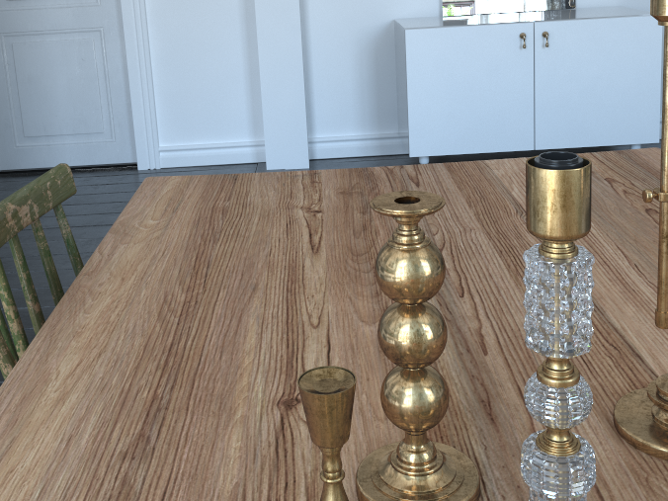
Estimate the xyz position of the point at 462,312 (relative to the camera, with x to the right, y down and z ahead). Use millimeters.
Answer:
(153, 72, 1057)

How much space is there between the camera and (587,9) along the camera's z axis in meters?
7.52

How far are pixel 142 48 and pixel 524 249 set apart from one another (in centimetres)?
362

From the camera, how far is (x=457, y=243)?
128 centimetres

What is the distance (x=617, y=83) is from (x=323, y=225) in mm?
3086

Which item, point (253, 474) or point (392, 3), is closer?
point (253, 474)

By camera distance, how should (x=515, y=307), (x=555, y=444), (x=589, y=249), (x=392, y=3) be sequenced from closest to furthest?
(x=555, y=444)
(x=515, y=307)
(x=589, y=249)
(x=392, y=3)

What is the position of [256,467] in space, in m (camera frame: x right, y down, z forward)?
(-0.07, 0.18, 0.78)

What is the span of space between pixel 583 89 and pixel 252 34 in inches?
67.1

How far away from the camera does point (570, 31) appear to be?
156 inches

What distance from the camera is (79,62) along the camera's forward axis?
179 inches

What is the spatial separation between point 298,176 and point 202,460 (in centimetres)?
94

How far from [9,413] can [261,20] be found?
11.9 feet

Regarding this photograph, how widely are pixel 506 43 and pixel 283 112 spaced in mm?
1182

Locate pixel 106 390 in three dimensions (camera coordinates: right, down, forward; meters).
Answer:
(-0.23, 0.14, 0.92)

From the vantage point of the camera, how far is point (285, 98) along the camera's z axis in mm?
4398

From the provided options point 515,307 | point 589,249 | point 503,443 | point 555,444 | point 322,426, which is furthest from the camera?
point 589,249

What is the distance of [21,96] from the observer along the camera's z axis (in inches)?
181

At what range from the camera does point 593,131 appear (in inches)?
163

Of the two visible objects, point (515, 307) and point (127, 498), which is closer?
point (127, 498)

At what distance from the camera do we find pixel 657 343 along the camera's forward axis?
96 cm

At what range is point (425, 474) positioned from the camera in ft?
2.35

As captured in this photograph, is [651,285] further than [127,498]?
Yes
